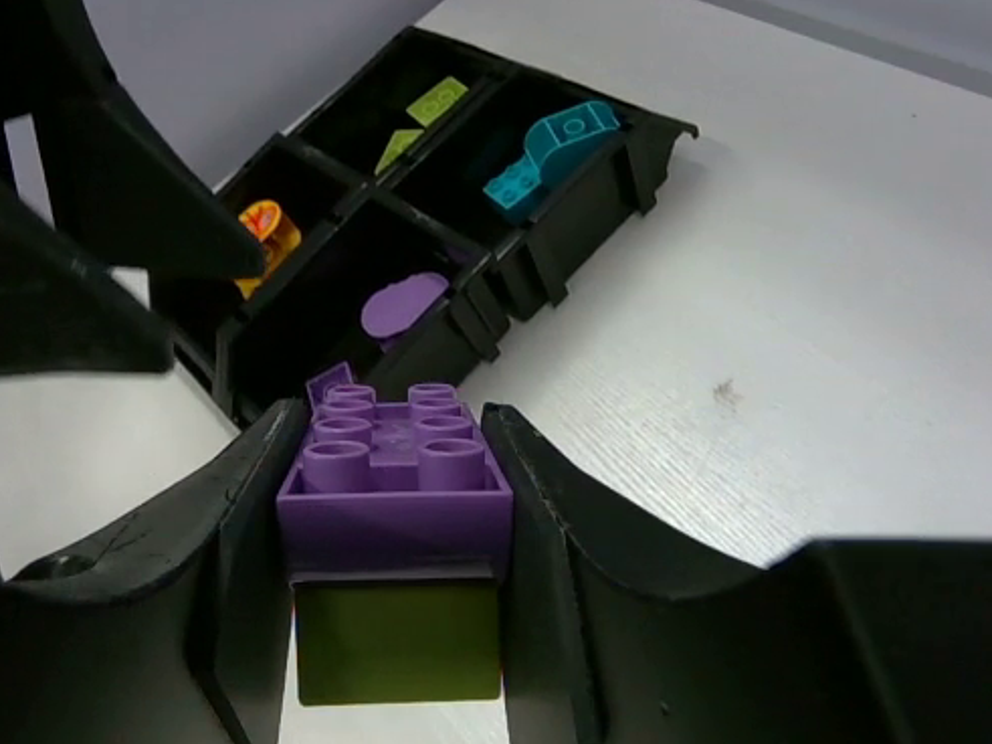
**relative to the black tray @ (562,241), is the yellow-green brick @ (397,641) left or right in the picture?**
left

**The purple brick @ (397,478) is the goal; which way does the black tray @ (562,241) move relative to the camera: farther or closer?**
closer

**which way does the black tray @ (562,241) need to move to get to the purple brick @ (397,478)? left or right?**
left

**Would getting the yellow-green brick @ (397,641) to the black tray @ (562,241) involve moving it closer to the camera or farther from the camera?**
farther

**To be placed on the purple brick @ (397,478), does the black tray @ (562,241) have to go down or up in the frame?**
down

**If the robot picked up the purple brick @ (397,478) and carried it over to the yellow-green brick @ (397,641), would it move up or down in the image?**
down

